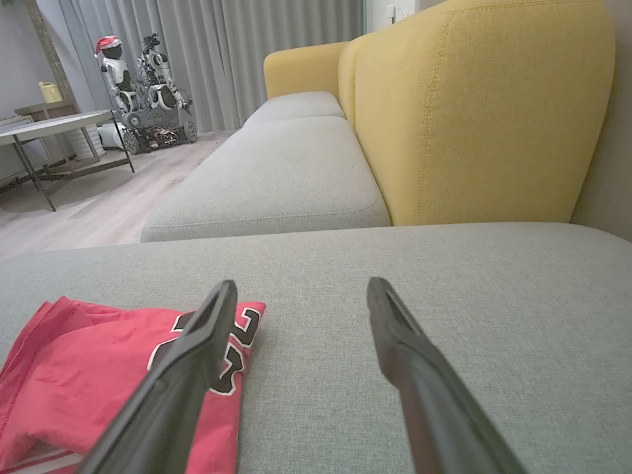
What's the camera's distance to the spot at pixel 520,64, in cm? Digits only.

49.4

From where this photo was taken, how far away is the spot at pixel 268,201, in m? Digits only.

0.708

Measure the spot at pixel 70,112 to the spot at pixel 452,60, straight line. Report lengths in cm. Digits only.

339.1

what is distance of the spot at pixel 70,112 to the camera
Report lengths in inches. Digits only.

109.5

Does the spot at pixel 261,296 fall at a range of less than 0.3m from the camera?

No.

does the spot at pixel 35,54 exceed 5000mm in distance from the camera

No.

